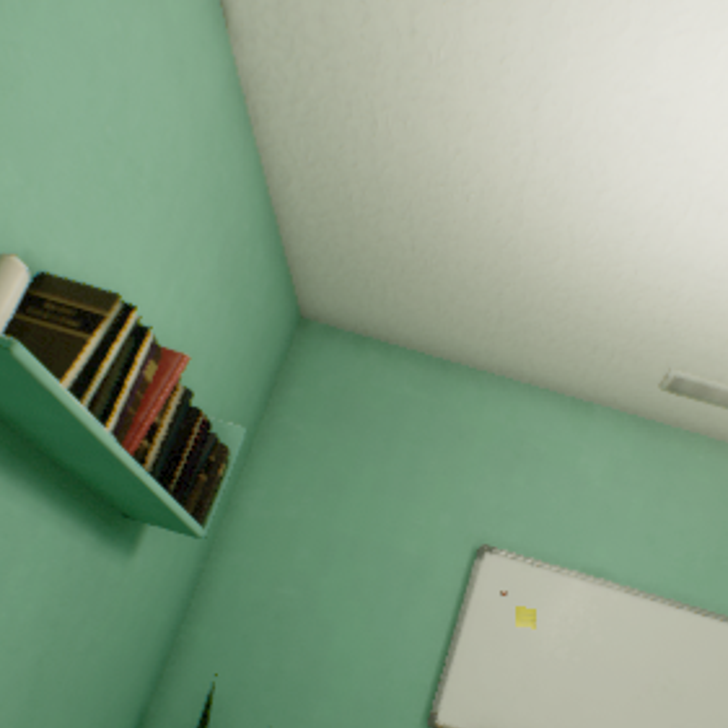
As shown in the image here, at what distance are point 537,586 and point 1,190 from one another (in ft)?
6.33

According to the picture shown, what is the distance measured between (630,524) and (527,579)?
1.37 feet

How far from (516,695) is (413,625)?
40 centimetres

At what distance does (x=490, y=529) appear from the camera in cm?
273

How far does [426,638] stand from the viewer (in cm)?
259

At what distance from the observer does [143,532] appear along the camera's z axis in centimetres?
219

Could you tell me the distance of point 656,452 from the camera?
282cm

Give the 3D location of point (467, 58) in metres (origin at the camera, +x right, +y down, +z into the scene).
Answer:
(0.22, -0.60, 1.80)

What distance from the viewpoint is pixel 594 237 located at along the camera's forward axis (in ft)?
6.98

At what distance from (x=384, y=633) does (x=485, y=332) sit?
104cm

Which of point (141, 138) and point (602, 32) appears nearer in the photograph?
point (602, 32)

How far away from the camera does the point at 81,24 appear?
1.49m

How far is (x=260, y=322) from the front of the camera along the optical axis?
2682 millimetres

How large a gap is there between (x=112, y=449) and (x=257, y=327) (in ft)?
4.07

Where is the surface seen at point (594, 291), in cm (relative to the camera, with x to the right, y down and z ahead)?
(65, -19, 233)

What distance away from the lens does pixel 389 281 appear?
2679 mm

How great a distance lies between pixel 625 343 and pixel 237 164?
1.21 metres

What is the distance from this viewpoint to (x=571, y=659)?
251cm

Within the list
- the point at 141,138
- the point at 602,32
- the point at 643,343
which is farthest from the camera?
the point at 643,343

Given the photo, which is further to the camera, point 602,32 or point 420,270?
point 420,270

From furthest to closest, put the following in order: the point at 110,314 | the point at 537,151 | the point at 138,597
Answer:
the point at 138,597
the point at 537,151
the point at 110,314

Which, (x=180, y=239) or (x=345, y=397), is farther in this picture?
(x=345, y=397)

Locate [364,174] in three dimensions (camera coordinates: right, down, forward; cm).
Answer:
(2, -46, 226)
